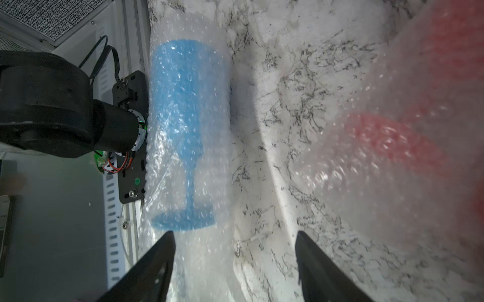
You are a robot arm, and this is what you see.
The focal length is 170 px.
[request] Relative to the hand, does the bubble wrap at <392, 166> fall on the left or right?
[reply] Right.
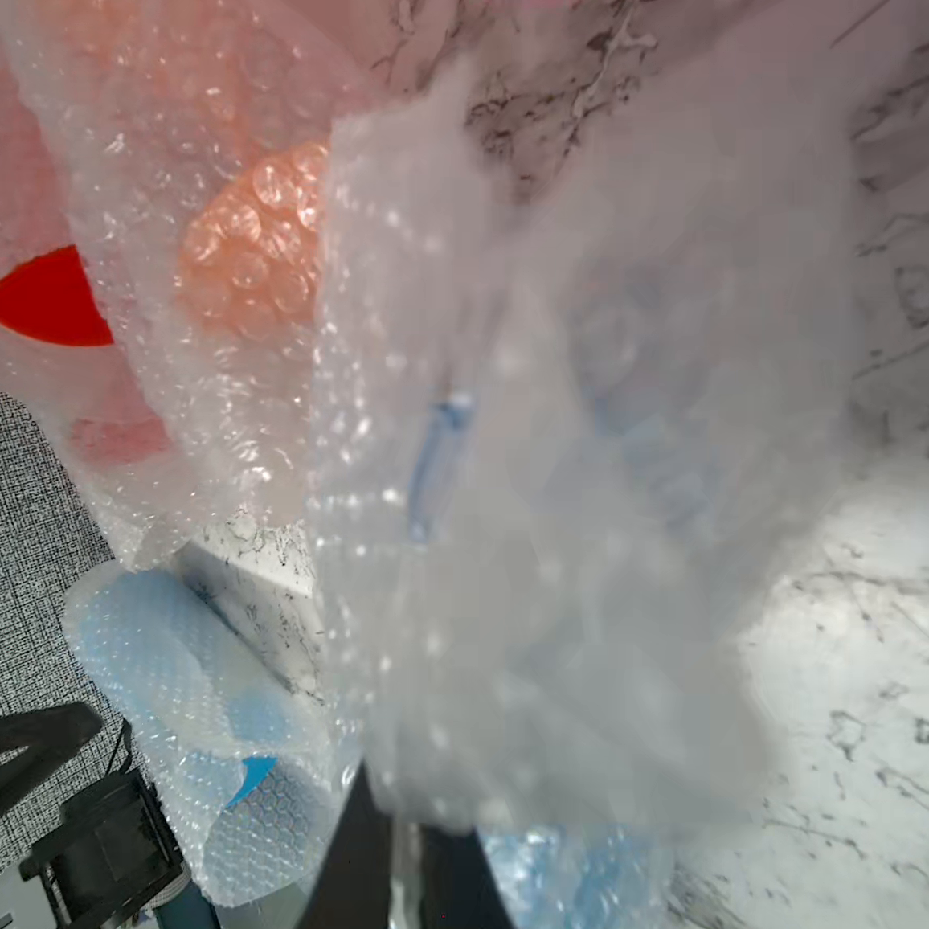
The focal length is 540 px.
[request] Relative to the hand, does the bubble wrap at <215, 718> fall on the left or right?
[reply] Left.
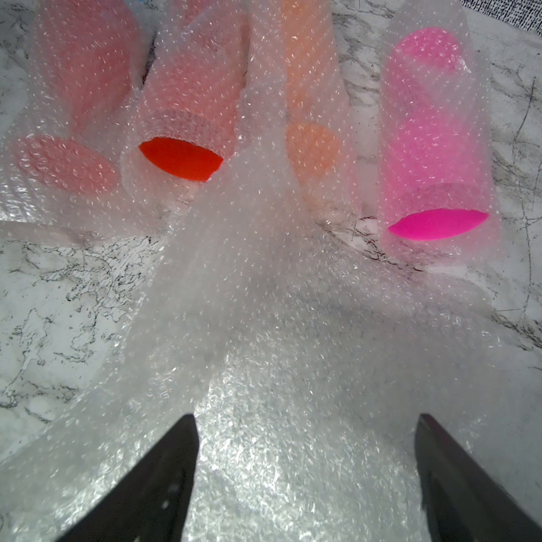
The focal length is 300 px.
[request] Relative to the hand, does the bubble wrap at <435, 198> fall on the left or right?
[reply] Right.
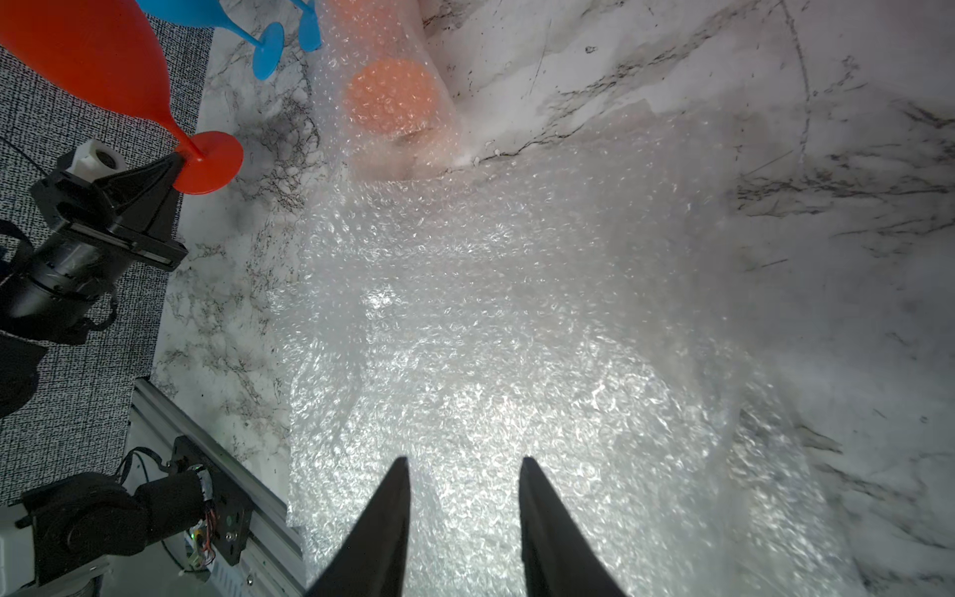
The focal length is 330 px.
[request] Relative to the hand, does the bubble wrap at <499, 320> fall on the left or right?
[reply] Right.
